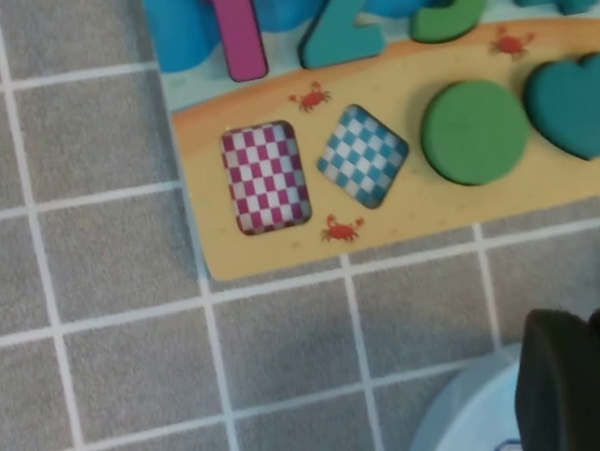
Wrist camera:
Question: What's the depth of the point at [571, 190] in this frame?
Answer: 24.6 cm

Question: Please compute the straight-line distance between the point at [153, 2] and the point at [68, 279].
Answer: 9.4 cm

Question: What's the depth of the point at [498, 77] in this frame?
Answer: 24.1 cm

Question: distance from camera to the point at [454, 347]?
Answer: 24.7 cm

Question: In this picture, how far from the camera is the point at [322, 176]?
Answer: 23.7 cm

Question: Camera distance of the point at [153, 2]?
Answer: 22.6 cm

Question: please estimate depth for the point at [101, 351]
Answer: 23.7 cm

